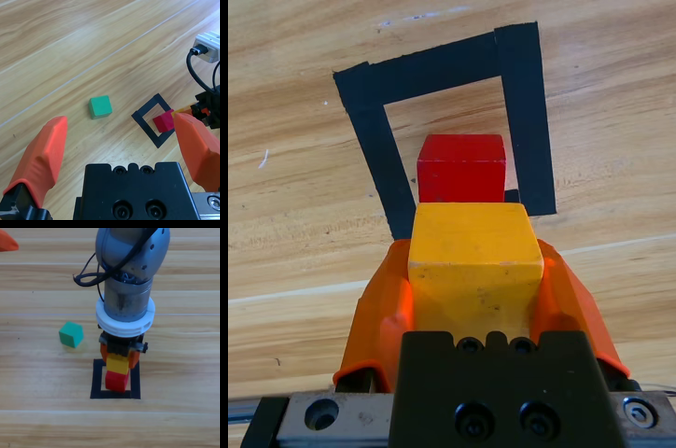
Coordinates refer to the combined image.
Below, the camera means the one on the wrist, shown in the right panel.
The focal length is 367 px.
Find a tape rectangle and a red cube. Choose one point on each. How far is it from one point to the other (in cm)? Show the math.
Tape rectangle: pixel (519, 104), depth ≈ 18.6 cm
Red cube: pixel (461, 168), depth ≈ 16.2 cm
Offset across the image ≈ 4.8 cm
Depth offset = 18.6 - 16.2 = 2.4 cm
Distance = √(offset across the image² + depth offset²) = √(4.8² + 2.4²) = 5.4 cm
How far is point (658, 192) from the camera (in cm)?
20.6
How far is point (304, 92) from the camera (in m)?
0.190
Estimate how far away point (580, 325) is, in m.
0.095
